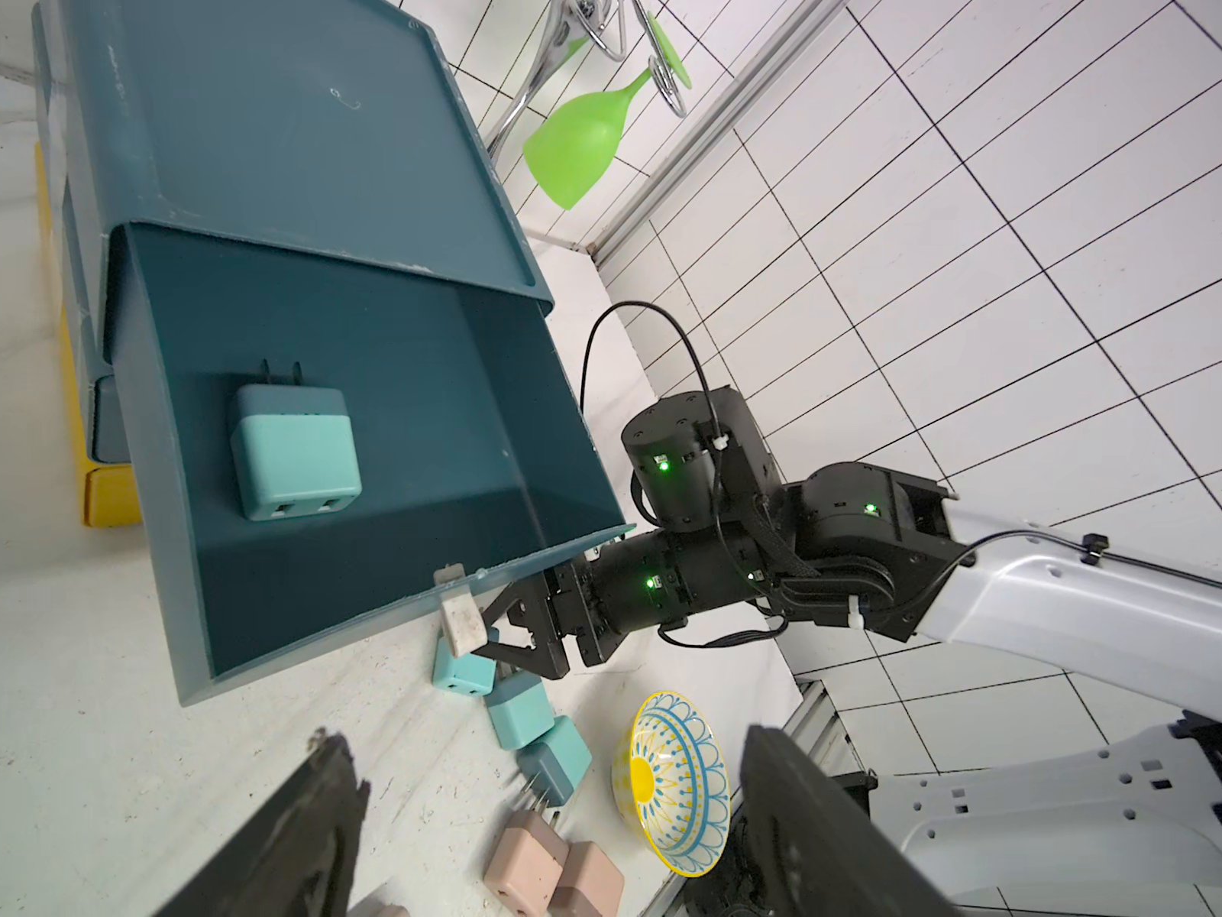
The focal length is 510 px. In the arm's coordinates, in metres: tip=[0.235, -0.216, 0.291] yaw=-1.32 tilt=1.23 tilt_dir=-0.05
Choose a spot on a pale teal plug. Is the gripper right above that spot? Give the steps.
Pale teal plug: at (294, 453)
Spot straight below the gripper: (200, 833)
Gap right in the image ≈ -0.041 m (as if seen from straight overhead; perspective puts the point's pixel right of the landing spot)
Gap up in the image ≈ 0.100 m
Image right, in the arm's axes = (cos(yaw), sin(yaw)) = (cos(-1.32), sin(-1.32)) = (0.248, -0.969)
Image up, in the arm's axes = (-sin(yaw), cos(yaw)) = (0.969, 0.248)
Move = gap right * image right + gap up * image up = -0.041 * (0.248, -0.969) + 0.100 * (0.969, 0.248) = (0.087, 0.065) m
Target = tip + move = (0.235, -0.216) + (0.087, 0.065) = (0.322, -0.151) m
Distance to move = sqrt(0.087^2 + 0.065^2) = 0.109 m
Lined up (within 0.02 m)? 0.109 >= 0.02, so no
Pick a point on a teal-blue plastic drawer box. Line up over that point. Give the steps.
Teal-blue plastic drawer box: at (294, 221)
Spot straight below the gripper: (200, 833)
Gap right in the image ≈ -0.072 m (as if seen from straight overhead; perspective puts the point's pixel right of the landing spot)
Gap up in the image ≈ 0.158 m
Image right, in the arm's axes = (cos(yaw), sin(yaw)) = (cos(-1.32), sin(-1.32)) = (0.248, -0.969)
Image up, in the arm's axes = (-sin(yaw), cos(yaw)) = (0.969, 0.248)
Move = gap right * image right + gap up * image up = -0.072 * (0.248, -0.969) + 0.158 * (0.969, 0.248) = (0.135, 0.109) m
Target = tip + move = (0.235, -0.216) + (0.135, 0.109) = (0.370, -0.107) m
Distance to move = sqrt(0.135^2 + 0.109^2) = 0.174 m
Already lined up (within 0.02 m)? 0.174 >= 0.02, so no
